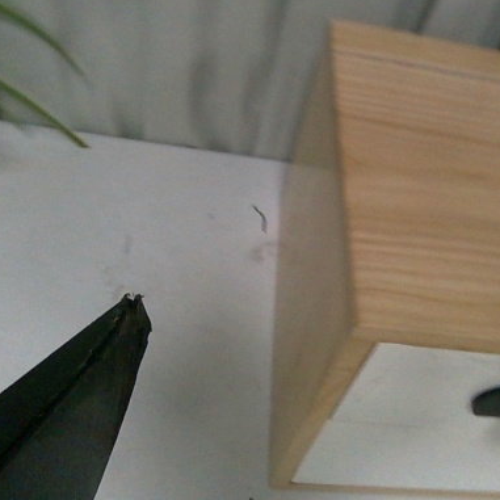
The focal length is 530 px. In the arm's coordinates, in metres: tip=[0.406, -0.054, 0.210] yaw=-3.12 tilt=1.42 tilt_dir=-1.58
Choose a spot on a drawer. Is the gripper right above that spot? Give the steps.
Drawer: at (478, 192)
Going straight down, the gripper lands at: (265, 485)
Error right in the image ≈ 0.105 m
Error up in the image ≈ 0.155 m
Image right, in the arm's axes = (cos(yaw), sin(yaw)) = (cos(-3.12), sin(-3.12)) = (-1.000, -0.022)
Image up, in the arm's axes = (-sin(yaw), cos(yaw)) = (0.022, -1.000)
Move = error right * image right + error up * image up = 0.105 * (-1.000, -0.022) + 0.155 * (0.022, -1.000) = (-0.102, -0.157) m
Goal = tip + move = (0.406, -0.054) + (-0.102, -0.157) = (0.304, -0.211) m
Length of the move = sqrt((-0.102)^2 + (-0.157)^2) = 0.187 m
Lined up (within 0.02 m)? 0.187 >= 0.02, so no
